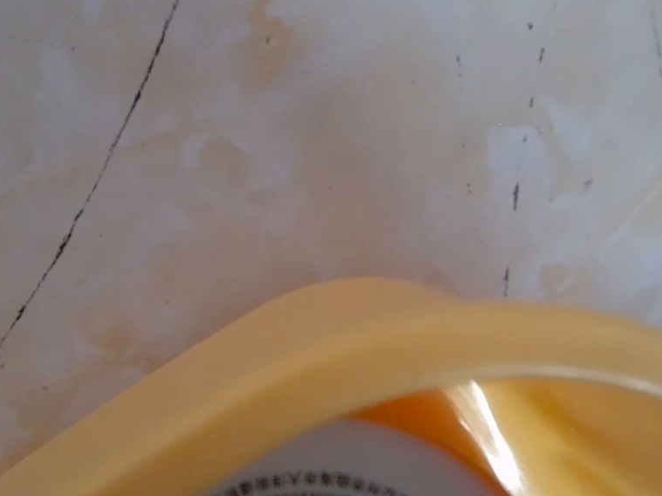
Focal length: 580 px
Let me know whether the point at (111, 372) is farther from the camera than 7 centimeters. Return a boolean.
True
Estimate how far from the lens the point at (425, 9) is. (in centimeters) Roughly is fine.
11 centimeters from the camera.
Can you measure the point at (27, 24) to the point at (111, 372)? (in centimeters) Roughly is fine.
roughly 6 centimeters
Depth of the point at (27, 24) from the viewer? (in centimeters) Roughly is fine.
Estimated at 10 centimeters.
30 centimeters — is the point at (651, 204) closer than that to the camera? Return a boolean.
True
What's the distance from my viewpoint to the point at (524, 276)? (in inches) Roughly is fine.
The point at (524, 276) sits about 5 inches away.
